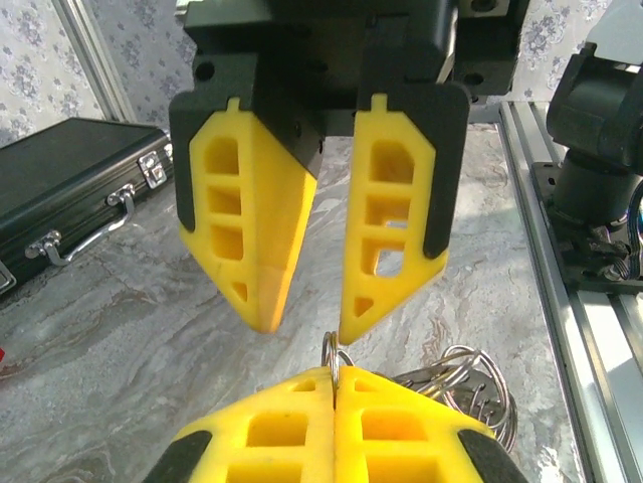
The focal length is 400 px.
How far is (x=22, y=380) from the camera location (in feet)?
0.984

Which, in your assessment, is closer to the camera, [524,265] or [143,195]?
[524,265]

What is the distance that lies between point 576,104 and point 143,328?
0.394 meters

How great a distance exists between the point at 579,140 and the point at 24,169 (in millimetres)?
556

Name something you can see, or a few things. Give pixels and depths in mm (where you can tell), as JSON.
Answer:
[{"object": "black case", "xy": [70, 192], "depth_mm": 398}, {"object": "keyring", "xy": [332, 352]}]

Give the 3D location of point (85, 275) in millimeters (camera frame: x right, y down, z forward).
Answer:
(-240, 33, 390)

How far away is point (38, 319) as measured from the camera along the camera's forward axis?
34.9 centimetres

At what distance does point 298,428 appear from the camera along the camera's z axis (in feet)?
0.236

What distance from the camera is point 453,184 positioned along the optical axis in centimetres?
9.0

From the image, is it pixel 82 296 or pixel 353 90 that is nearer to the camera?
pixel 353 90

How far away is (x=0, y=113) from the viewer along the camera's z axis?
0.596 m

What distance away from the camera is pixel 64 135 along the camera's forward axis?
0.510 m

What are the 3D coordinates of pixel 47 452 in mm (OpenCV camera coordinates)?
(-182, 137, 254)

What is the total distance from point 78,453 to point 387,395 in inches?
10.57

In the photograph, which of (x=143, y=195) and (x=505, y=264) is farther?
(x=143, y=195)

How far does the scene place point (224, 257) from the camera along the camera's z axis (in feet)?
0.376

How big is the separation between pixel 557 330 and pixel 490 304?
0.050 meters

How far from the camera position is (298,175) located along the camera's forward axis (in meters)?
0.137
